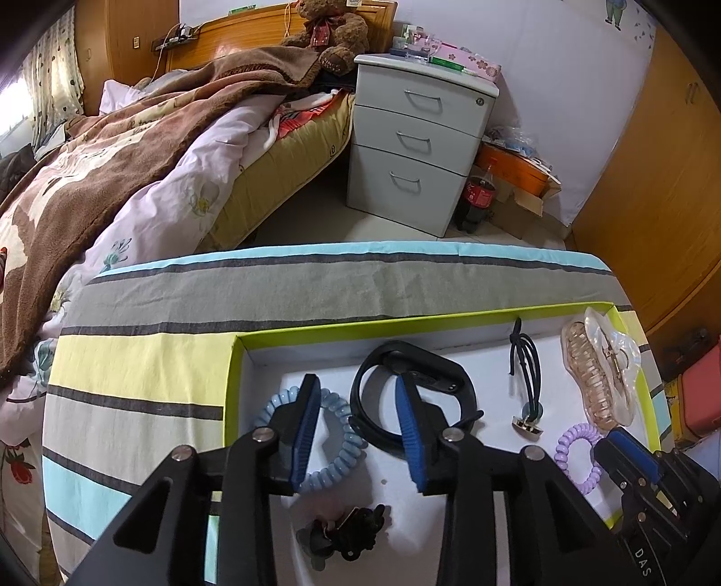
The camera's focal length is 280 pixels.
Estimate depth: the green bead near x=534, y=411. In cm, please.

Its depth is about 13 cm.

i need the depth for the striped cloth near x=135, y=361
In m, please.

That's 0.13 m.

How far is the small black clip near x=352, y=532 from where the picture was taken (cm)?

Estimated at 9 cm.

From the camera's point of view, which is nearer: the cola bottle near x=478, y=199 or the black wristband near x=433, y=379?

The black wristband, I think.

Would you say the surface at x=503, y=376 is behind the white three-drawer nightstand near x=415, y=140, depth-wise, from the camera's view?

No.

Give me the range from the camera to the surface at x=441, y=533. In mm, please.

The camera is 100 mm from the surface at x=441, y=533.

